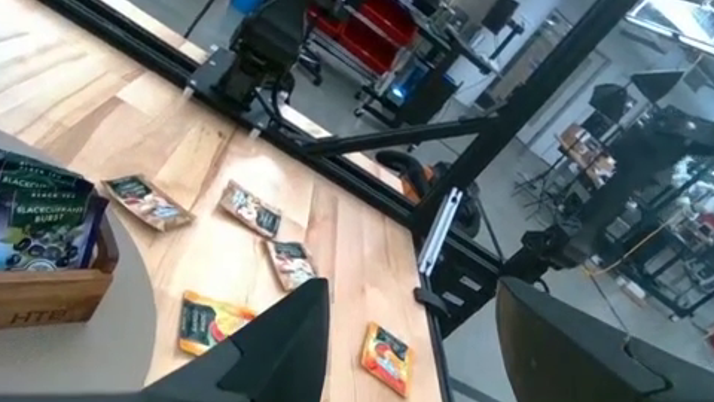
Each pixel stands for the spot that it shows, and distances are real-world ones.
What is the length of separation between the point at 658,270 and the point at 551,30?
9.130 ft

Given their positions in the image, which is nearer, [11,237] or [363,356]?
[11,237]

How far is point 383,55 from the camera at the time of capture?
4.185 meters

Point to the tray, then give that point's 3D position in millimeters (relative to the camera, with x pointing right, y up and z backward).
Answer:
(26,301), at (-207, -63, -302)

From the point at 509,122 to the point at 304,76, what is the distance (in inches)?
135.15

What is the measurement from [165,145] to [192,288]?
21.5 centimetres

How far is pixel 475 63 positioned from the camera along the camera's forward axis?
147.93 inches

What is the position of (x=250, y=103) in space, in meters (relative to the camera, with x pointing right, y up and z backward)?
(-0.159, 0.146, -0.734)

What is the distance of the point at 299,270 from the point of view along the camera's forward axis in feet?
1.776

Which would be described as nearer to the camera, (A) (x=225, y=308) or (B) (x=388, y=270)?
(A) (x=225, y=308)

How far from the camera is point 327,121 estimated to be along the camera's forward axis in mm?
3502

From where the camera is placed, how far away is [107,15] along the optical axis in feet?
2.301

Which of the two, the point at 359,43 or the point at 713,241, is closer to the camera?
the point at 359,43

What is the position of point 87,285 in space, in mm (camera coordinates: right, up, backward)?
(-179, -56, -321)

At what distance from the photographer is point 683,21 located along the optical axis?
464.9 cm

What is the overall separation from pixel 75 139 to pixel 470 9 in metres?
4.193

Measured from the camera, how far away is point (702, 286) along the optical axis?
488.4 centimetres

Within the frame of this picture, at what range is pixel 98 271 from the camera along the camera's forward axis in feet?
1.074
